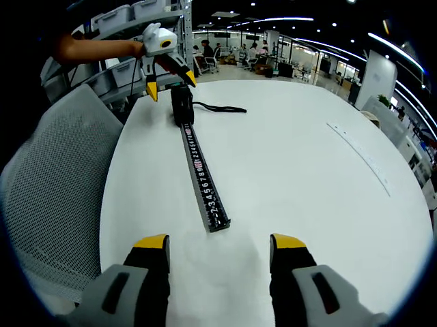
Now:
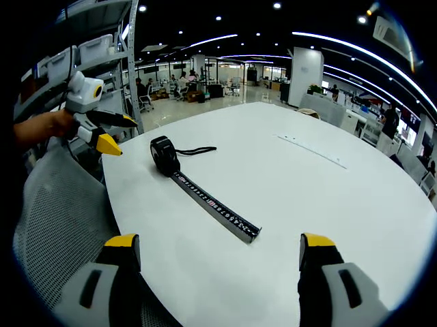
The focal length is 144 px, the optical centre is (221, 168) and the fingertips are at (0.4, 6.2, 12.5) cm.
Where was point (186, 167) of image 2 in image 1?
[203, 122]
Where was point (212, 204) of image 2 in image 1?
[199, 165]
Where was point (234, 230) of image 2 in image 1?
[201, 207]
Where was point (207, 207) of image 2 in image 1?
[191, 167]
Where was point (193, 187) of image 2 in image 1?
[193, 141]
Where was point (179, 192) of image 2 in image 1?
[179, 144]
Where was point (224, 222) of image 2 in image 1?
[197, 191]
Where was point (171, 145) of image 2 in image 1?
[189, 94]
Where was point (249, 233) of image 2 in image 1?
[214, 219]
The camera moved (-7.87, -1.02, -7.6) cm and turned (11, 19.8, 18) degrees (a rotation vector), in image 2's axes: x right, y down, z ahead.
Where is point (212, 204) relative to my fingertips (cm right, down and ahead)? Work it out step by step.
Match in image 1: (199, 165)
Lens distortion: small
With the camera's turn undone = (199, 165) rotated by (-11, -19.8, -18) degrees = (147, 211)
Parallax in x = 147 - 212 = -65 px
Pixels from centre = 147 - 221 = -74 px
Depth = (focal length × move right - pixels from centre × move ahead) / parallax = (144 × (-7.87) - (-74) × (-7.6)) / (-65) = (-1133.28 - 562.4) / (-65) = -1695.68 / (-65) = 26.1 cm
Right of the camera = (x - centre x) × depth / focal length = (212 - 221) × 26.1 / 144 = -1.6 cm
Down from the camera = (y - centre y) × depth / focal length = (204 - 168) × 26.1 / 144 = 6.5 cm
From the fingertips = (right, down, depth) - fingertips = (-1.6, 6.5, 26.1) - (0.4, 6.2, 12.5) = (-2.0, 0.3, 13.6) cm
Between the fingers? no
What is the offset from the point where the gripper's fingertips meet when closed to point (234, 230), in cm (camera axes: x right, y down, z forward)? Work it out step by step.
Match in image 1: (201, 207)
Lens distortion: small
With the camera's turn undone = (201, 207) rotated by (-11, -19.8, -18) degrees = (163, 259)
Parallax in x = 163 - 234 = -71 px
Pixels from centre = 163 - 221 = -58 px
Depth = (focal length × move right - pixels from centre × move ahead) / parallax = (144 × (-7.87) - (-58) × (-7.6)) / (-71) = (-1133.28 - 440.8) / (-71) = -1574.08 / (-71) = 22.2 cm
Right of the camera ≈ 2.2 cm
Down from the camera ≈ 10.2 cm
From the fingertips = (right, down, depth) - fingertips = (2.2, 10.2, 22.2) - (0.4, 6.2, 12.5) = (1.8, 4.0, 9.7) cm
Between the fingers? no
